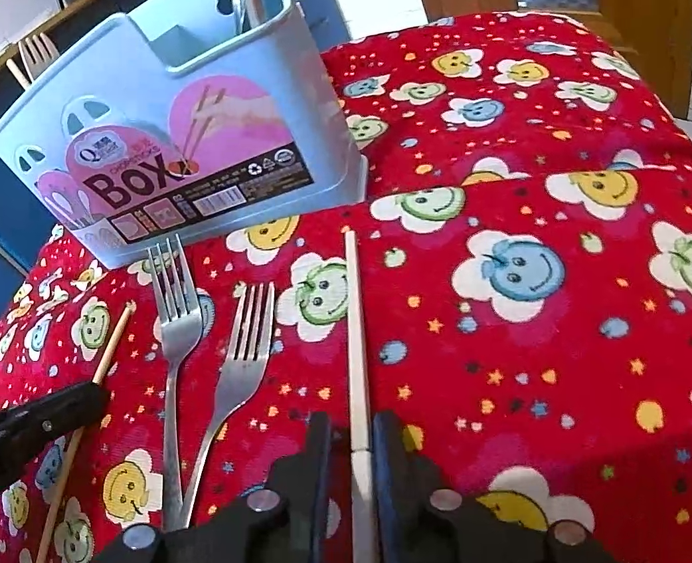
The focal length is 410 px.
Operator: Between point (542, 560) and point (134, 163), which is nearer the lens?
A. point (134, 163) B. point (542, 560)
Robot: B
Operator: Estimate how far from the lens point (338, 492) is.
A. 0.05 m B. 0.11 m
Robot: B
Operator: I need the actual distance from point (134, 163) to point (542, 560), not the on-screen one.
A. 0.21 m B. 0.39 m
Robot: A
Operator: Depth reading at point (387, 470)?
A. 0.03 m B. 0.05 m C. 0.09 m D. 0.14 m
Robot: C
